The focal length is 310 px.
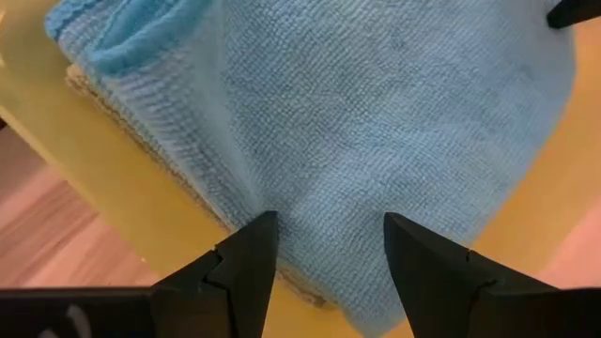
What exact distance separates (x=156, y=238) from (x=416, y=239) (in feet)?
0.363

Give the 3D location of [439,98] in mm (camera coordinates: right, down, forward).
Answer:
(58, -31, 127)

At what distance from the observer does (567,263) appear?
193mm

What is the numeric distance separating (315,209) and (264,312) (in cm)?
4.1

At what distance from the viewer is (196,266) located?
6.7cm

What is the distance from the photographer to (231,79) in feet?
0.361

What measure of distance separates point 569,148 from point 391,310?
173mm

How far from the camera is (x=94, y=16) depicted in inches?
3.65

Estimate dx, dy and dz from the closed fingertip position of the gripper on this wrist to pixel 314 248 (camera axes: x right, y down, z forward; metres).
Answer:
(-0.006, 0.009, 0.004)

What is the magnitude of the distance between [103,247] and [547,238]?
9.78 inches

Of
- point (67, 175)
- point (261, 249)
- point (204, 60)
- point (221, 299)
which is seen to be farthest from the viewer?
point (67, 175)

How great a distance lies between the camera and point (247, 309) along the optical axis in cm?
7.0

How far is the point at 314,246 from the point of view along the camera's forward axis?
113 millimetres

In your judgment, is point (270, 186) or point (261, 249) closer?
point (261, 249)

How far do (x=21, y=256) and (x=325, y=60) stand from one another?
0.148 meters

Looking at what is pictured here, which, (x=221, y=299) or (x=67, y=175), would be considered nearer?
(x=221, y=299)

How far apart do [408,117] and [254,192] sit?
6.9cm

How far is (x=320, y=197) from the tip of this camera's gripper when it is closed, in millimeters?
12

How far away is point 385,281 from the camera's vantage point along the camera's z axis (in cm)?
11.5

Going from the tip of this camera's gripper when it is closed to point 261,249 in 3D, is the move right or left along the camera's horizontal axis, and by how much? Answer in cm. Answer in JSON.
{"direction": "left", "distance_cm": 2.1}

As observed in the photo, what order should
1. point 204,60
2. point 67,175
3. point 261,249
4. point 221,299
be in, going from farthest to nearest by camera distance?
point 67,175, point 204,60, point 261,249, point 221,299

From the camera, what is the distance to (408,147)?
0.123m

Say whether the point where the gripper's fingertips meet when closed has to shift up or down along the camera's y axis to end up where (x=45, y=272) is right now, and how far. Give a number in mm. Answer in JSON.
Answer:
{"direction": "down", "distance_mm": 24}

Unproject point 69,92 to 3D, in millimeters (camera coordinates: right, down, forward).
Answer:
(-96, -33, 123)

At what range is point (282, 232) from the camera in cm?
11.4

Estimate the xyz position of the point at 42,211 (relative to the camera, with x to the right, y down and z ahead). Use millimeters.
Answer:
(-110, 17, 127)
